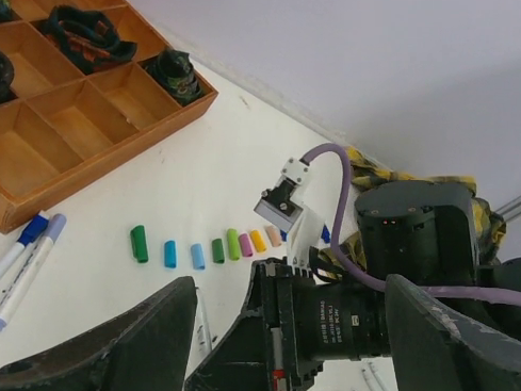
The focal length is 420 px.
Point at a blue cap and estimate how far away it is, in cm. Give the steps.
Pixel: (36, 226)
Opposite edges: (21, 243), (46, 215)
Size in the image = sqrt((46 - 21)**2 + (243 - 215)**2) = 38 px
Real size ~ 3.3 cm
Depth = focal length * real size / size in the image = 420 * 3.3 / 38 = 36.5 cm
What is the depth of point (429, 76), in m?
0.74
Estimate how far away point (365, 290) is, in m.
0.29
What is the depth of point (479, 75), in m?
0.75
